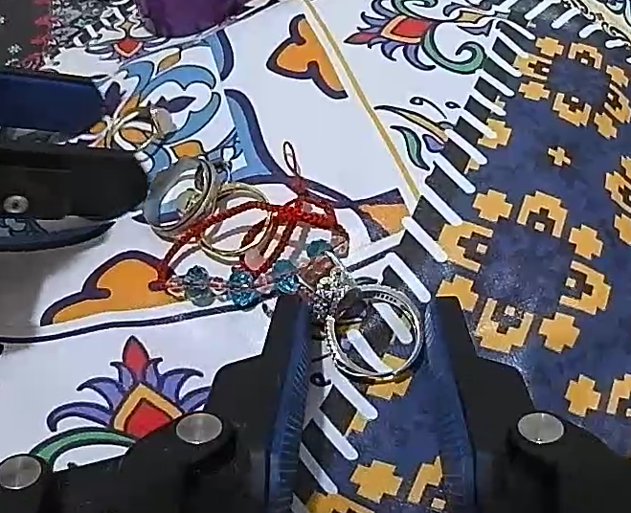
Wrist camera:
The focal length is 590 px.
Input: What is the depth value of the spot at pixel (98, 78), in centimeters? Use a full sentence.
Output: The spot at pixel (98, 78) has a depth from the camera of 19 cm.
Input: What is the depth value of the spot at pixel (401, 165), in centimeters? Use a full sentence.
Output: The distance from the camera to the spot at pixel (401, 165) comes out to 15 cm.
Input: Please report the distance between the lens and the spot at pixel (272, 479). Give it in centimeters. Use a full sentence.
Output: The camera sees the spot at pixel (272, 479) at a depth of 8 cm.
Input: Say the depth of the spot at pixel (425, 171). Give it in centimeters. Use a full sentence.
Output: The distance from the camera to the spot at pixel (425, 171) is 15 cm.
